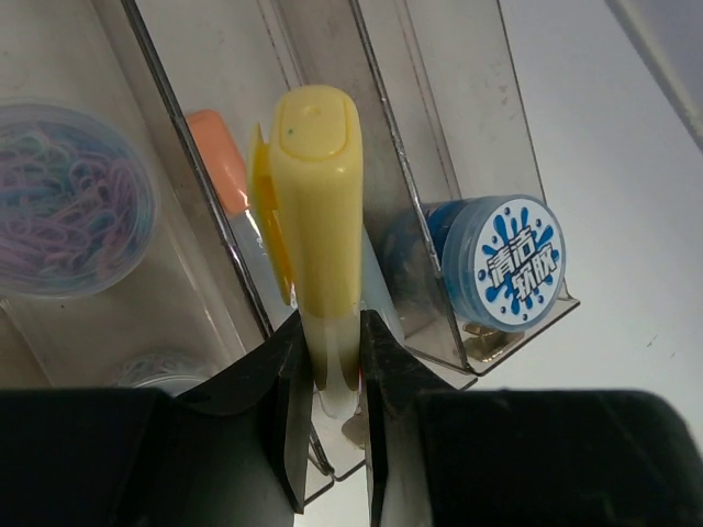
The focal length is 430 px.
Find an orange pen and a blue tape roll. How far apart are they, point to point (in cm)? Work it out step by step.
Orange pen: pixel (215, 153), depth ~ 18.0 cm
Blue tape roll: pixel (516, 264), depth ~ 19.1 cm
Offset across the image ~ 13.9 cm
Depth offset = 19.1 - 18.0 = 1.1 cm
Distance = sqrt(offset across the image**2 + depth offset**2) = sqrt(13.9**2 + 1.1**2) = 13.9 cm
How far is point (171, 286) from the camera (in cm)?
18.8
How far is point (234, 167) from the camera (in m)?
0.184
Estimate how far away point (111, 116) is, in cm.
17.3
